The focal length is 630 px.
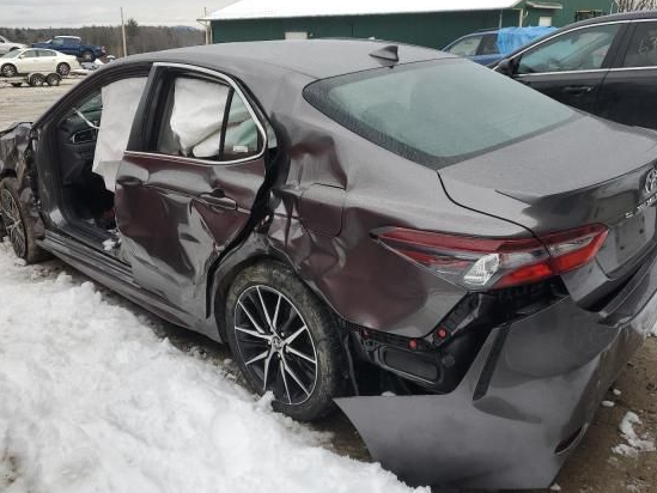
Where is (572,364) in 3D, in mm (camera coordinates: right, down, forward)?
(779, 376, 2000)

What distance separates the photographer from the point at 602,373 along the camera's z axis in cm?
210

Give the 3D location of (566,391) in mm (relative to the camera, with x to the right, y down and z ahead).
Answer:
(760, 464, 2002)

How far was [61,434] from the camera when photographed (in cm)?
266

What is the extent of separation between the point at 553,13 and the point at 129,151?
2491 centimetres

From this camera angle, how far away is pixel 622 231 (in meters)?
2.23

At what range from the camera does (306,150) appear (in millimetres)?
2471

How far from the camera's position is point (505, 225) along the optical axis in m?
1.94

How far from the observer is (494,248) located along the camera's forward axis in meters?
1.95

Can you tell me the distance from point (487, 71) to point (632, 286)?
4.92ft

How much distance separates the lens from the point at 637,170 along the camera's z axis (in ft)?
7.42

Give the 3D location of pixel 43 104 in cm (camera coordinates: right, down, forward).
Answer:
(-808, -403, 1795)

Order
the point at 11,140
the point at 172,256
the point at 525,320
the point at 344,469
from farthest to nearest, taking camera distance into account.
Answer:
the point at 11,140 → the point at 172,256 → the point at 344,469 → the point at 525,320

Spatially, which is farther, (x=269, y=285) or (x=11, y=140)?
(x=11, y=140)

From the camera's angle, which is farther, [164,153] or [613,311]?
[164,153]

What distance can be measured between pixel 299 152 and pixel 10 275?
9.84 ft

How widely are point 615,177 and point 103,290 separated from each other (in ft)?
10.8

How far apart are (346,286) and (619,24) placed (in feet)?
15.2

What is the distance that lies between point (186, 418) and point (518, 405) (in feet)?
4.73

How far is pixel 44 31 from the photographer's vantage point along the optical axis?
76.2m

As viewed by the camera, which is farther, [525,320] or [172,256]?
[172,256]

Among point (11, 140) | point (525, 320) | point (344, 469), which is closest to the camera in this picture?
point (525, 320)

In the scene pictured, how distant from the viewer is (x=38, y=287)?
13.8 feet
